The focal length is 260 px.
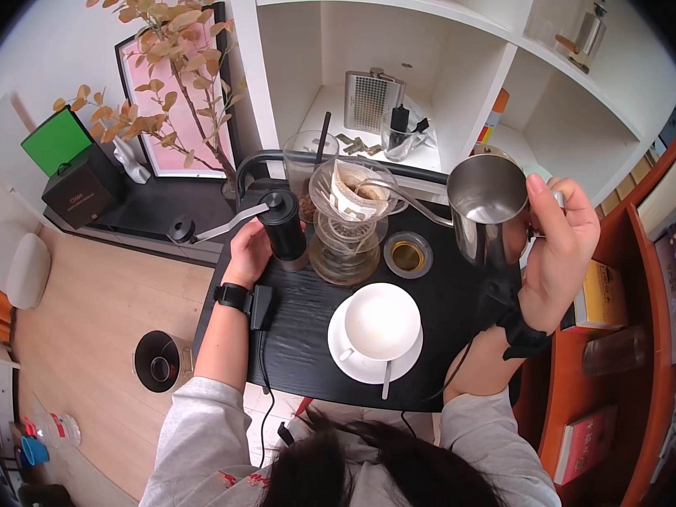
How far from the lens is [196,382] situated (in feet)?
0.94

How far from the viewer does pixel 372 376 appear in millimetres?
348

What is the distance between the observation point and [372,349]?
1.012 feet

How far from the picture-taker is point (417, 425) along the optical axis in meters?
0.39

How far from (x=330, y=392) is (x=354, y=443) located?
0.15 meters

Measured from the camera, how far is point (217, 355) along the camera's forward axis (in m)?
0.31

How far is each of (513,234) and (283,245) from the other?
0.980 feet

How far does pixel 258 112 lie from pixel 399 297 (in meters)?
0.39

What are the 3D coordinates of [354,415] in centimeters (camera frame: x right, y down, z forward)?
(3.6, 34.0, 46.7)

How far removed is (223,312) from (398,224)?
347 mm

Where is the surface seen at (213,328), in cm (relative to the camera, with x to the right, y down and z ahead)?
(-17.9, 10.7, 33.1)

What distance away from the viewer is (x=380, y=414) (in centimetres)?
44.8

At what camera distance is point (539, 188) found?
141 mm

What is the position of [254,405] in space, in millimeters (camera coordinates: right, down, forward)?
(-359, 654, 938)

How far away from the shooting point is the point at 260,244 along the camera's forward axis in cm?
40.2

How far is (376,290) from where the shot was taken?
1.091ft
